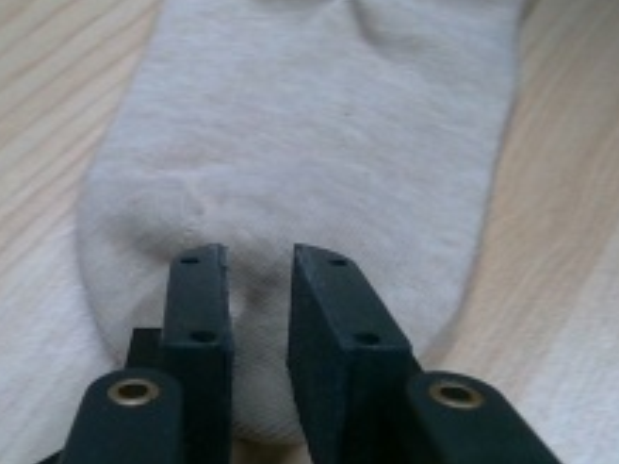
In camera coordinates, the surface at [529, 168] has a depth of 0.147 m.
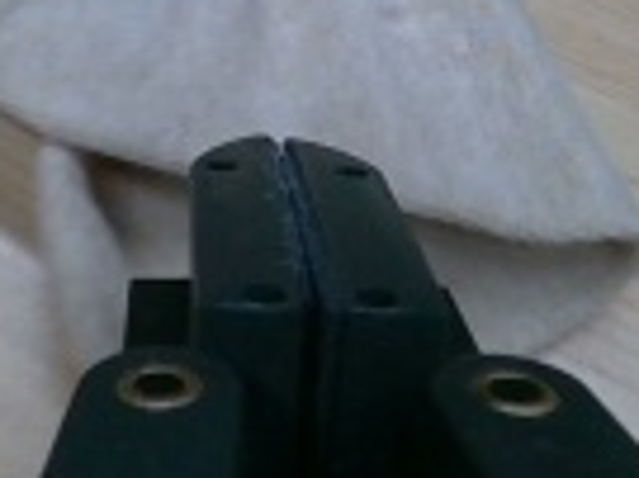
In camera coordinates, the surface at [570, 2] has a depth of 0.183 m.
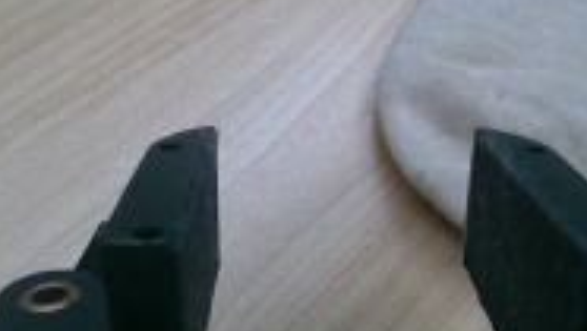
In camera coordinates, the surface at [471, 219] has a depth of 0.105 m.
